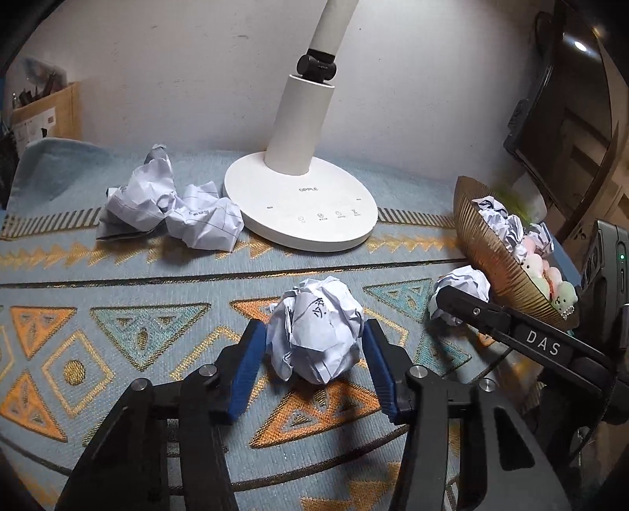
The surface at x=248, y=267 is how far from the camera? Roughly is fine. 17 cm.
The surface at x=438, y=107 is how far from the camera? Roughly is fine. 29 cm.
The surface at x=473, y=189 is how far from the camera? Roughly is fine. 30 cm.
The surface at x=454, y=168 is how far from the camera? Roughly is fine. 40 cm.
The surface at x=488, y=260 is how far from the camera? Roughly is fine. 19 cm.
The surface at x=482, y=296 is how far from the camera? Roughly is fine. 15 cm.
